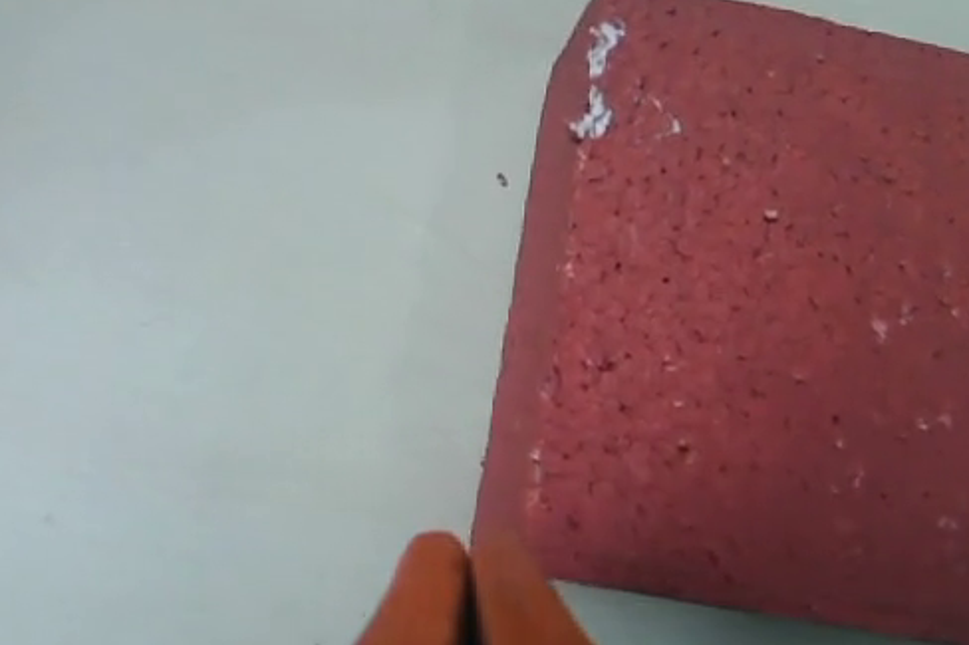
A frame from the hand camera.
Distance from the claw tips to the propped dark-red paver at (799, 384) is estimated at 0.10m.
